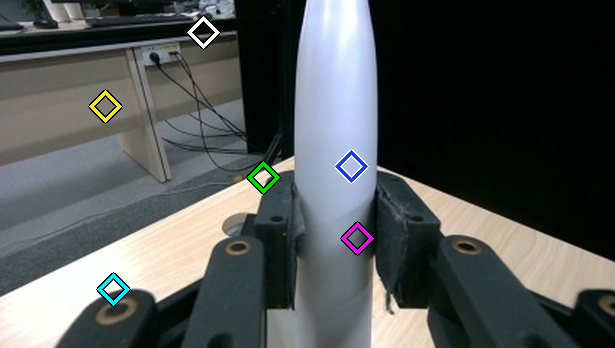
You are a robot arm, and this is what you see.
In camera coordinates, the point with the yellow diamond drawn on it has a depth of 51.7 inches.
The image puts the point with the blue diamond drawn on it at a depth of 3.3 inches.
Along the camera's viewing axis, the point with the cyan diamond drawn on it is 12.3 inches out.
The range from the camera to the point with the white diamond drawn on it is 44.1 inches.
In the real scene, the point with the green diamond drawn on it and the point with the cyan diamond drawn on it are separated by 9.8 inches, point to point.
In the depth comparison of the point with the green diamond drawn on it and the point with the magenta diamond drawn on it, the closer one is the point with the magenta diamond drawn on it.
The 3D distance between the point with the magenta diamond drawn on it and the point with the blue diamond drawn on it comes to 0.8 inches.
